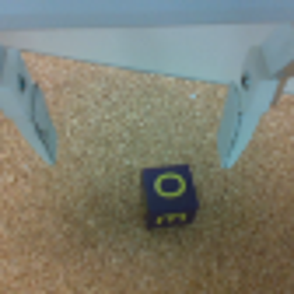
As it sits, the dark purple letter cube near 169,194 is 3 cm tall.
